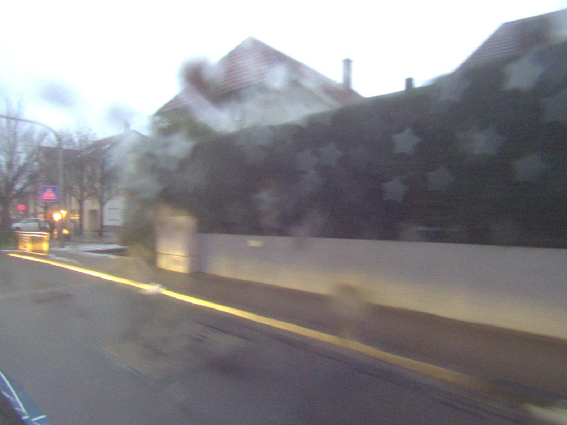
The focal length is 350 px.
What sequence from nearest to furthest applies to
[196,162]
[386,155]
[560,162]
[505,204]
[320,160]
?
[560,162] < [505,204] < [386,155] < [320,160] < [196,162]

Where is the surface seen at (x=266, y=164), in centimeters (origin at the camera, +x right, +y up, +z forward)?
(-32, 89, 683)

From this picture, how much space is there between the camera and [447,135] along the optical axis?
14.6 feet

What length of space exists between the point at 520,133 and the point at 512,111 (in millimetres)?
255

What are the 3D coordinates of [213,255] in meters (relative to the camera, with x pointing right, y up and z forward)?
(-1.68, -1.01, 8.49)

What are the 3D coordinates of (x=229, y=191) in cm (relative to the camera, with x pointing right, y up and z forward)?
(-117, 45, 773)

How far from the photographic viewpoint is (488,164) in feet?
13.6

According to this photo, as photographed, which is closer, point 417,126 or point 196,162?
point 417,126

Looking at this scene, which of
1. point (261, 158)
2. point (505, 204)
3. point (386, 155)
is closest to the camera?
point (505, 204)

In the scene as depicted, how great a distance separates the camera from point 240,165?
23.9 ft

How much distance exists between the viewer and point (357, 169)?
17.9ft

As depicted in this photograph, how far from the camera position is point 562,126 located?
3.60 meters

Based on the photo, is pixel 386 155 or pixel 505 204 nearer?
pixel 505 204

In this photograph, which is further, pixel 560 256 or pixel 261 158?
pixel 261 158

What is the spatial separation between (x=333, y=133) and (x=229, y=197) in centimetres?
296

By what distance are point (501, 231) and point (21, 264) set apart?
1544cm

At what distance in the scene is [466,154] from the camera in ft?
14.2

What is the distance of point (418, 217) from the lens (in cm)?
490

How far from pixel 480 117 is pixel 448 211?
1.18 meters

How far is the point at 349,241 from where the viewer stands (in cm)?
570

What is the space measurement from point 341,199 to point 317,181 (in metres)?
0.55

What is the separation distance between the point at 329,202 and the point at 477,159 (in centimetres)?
236

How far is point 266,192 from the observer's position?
22.9 feet
